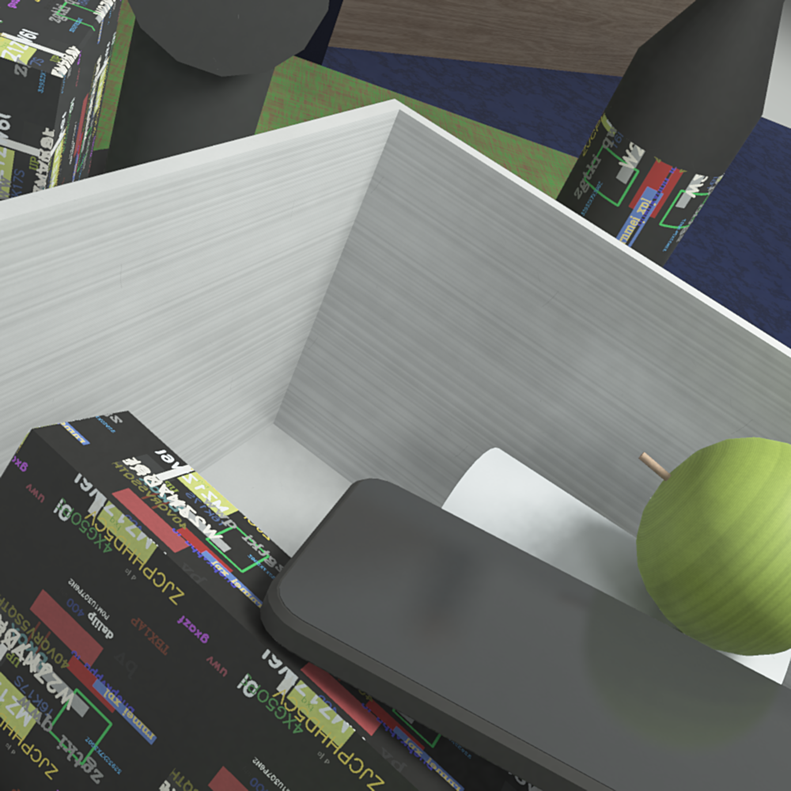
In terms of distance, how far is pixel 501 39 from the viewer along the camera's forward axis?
3.805 metres

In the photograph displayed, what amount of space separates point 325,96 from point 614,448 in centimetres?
52.7

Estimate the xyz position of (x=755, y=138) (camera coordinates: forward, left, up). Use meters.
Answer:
(4.587, -1.795, 1.279)

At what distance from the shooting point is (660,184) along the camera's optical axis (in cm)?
49.7

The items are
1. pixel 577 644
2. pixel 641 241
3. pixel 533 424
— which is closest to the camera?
pixel 577 644

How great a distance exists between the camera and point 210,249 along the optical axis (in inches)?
11.47

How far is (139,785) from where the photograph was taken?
20.3 centimetres

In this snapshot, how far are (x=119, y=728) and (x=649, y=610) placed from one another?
160 millimetres

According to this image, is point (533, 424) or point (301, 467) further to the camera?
point (301, 467)

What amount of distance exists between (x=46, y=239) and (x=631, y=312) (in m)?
0.202

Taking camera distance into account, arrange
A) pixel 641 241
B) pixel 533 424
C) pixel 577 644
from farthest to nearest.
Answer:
1. pixel 641 241
2. pixel 533 424
3. pixel 577 644

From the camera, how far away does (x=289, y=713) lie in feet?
0.620

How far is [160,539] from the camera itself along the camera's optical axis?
198mm

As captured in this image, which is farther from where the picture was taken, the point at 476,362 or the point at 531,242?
the point at 476,362

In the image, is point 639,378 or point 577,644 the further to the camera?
point 639,378

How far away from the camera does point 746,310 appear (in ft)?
9.491

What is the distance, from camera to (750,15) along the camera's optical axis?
1.506 feet

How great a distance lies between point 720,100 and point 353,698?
0.390 metres

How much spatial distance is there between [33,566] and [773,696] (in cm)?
18.4

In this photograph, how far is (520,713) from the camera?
0.190 metres

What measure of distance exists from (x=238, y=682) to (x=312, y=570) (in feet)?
0.093

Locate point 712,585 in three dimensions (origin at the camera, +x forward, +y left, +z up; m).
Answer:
(0.242, -0.083, -0.050)

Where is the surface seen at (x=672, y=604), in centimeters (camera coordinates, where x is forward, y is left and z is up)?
(25.5, -7.7, -5.8)
